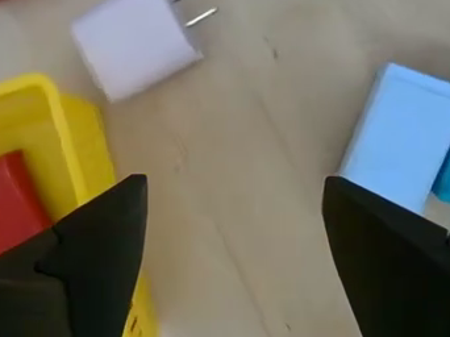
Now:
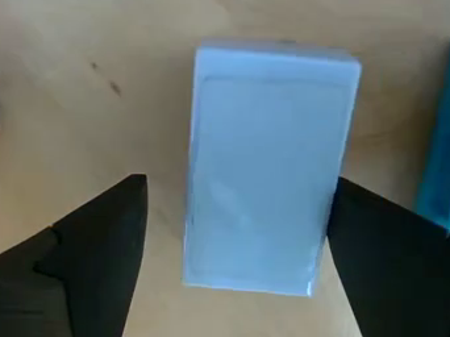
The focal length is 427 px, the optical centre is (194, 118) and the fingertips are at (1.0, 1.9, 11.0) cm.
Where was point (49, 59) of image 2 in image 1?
[240, 32]
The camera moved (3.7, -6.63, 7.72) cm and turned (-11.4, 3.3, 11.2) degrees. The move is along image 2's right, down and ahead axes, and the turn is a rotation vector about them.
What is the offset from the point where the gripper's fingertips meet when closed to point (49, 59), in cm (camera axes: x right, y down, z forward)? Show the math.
Match in image 1: (240, 32)
Lens distortion: small
Without the rotation = (240, 32) rotated by (11.4, -3.3, -11.2) degrees = (190, -66)
Shift in x = 190 − 49 = 141 px
Pixels from centre = 190 − 194 = -4 px
Depth = (focal length × move right − pixels from centre × move ahead) ÷ shift = (427 × 3.7 − (-4) × 7.72) ÷ 141 = (1579.9 − (-30.88)) ÷ 141 = 1610.78 ÷ 141 = 11.4 cm
Right of the camera = (x − centre x) × depth ÷ focal length = (49 − 194) × 11.4 ÷ 427 = -3.9 cm
Down from the camera = (y − centre y) × depth ÷ focal length = (59 − 118) × 11.4 ÷ 427 = -1.6 cm
Offset = (right, down, depth) − fingertips = (-3.9, -1.6, 11.4) − (1.0, 1.9, 11.0) = (-4.9, -3.5, 0.4) cm
Between the fingers? no
